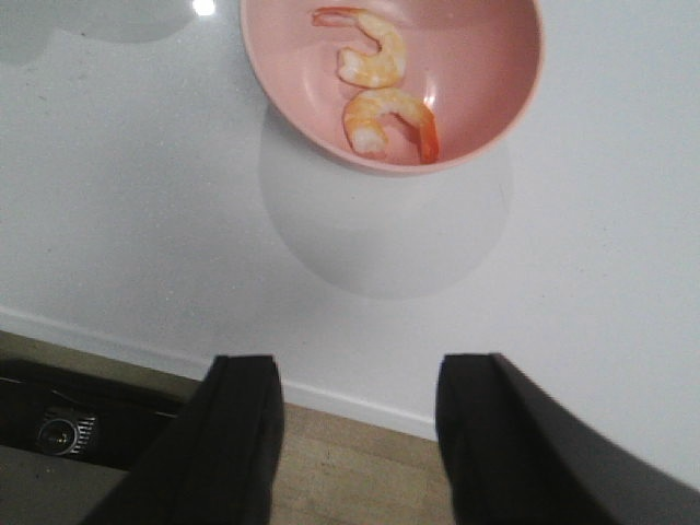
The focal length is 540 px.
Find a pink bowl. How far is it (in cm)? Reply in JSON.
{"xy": [475, 49], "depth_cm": 27.4}
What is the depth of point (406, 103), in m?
0.28
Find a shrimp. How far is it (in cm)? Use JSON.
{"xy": [380, 70], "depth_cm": 28.0}
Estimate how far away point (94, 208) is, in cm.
26.0
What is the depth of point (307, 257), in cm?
27.3
